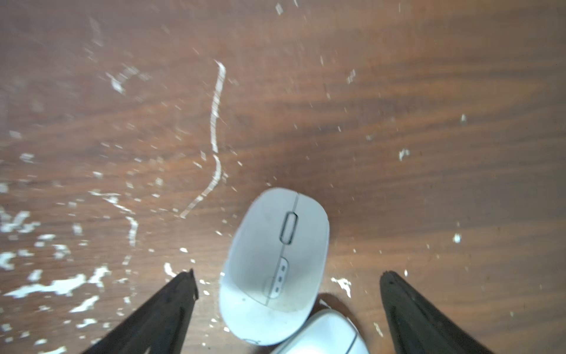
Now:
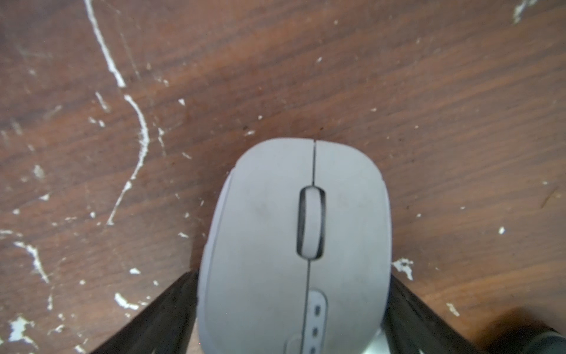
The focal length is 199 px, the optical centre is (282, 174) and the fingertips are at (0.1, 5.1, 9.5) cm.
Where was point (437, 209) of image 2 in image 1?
[365, 249]
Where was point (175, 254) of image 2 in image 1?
[209, 244]
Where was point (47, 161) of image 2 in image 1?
[166, 177]
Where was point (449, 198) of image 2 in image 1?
[373, 244]
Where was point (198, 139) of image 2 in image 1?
[242, 182]
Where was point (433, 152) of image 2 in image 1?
[362, 214]
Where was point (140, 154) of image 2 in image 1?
[211, 183]
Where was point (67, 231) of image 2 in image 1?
[158, 216]
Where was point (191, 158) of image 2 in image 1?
[236, 190]
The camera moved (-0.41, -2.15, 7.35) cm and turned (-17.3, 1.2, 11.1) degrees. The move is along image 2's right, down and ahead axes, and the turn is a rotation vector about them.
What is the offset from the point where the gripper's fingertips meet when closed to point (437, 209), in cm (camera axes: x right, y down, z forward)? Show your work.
Match in image 1: (365, 249)
Lens distortion: small
With the camera's turn undone = (365, 249) rotated by (17.3, -1.2, -11.1) degrees = (362, 170)
Parallax in x = 362 − 437 = -75 px
Pixels from centre = 362 − 282 = 80 px
Depth = (focal length × move right − pixels from centre × move ahead) / parallax = (199 × (-0.41) − 80 × 7.35) / (-75) = (-81.59 − 588) / (-75) = -669.59 / (-75) = 8.9 cm
Right of the camera = (x − centre x) × depth / focal length = (437 − 282) × 8.9 / 199 = 6.9 cm
Down from the camera = (y − centre y) × depth / focal length = (209 − 174) × 8.9 / 199 = 1.6 cm
From the fingertips = (right, down, depth) − fingertips = (6.9, 1.6, 8.9) − (0.1, 5.1, 9.5) = (6.8, -3.5, -0.6) cm
Between the fingers? no
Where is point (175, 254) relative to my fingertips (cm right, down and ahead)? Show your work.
Match in image 1: (209, 244)
Lens distortion: small
With the camera's turn undone = (209, 244) rotated by (17.3, -1.2, -11.1) degrees = (218, 194)
Parallax in y = 194 − 254 = -60 px
Pixels from centre = 194 − 174 = 20 px
Depth = (focal length × move down − pixels from centre × move ahead) / parallax = (199 × (-2.15) − 20 × 7.35) / (-60) = (-427.85 − 147) / (-60) = -574.85 / (-60) = 9.6 cm
Right of the camera ≈ -5.2 cm
Down from the camera ≈ 3.6 cm
From the fingertips = (right, down, depth) − fingertips = (-5.2, 3.6, 9.6) − (0.1, 5.1, 9.5) = (-5.3, -1.5, 0.1) cm
Between the fingers? no
